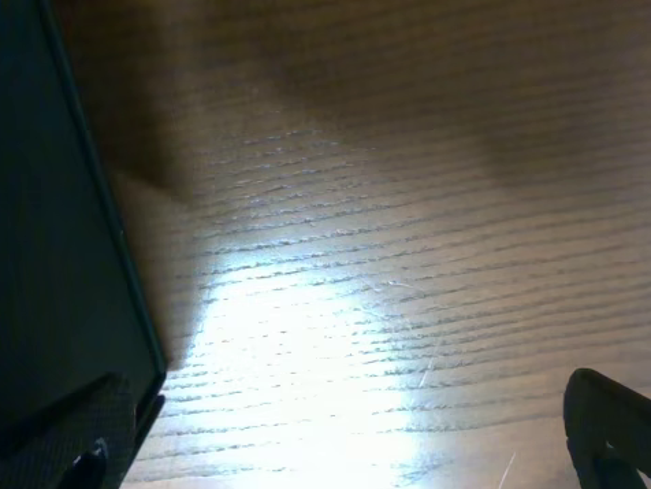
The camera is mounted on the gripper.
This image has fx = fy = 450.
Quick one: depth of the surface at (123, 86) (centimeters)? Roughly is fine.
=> Depth: 13 cm.
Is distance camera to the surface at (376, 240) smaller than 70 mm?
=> no
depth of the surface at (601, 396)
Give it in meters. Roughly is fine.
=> Estimated at 0.08 m.
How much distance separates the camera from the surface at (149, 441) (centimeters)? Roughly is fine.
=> About 17 cm from the camera.
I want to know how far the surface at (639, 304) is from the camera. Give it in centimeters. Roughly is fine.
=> 15 cm from the camera.
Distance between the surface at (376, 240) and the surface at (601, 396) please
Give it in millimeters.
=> ~80 mm
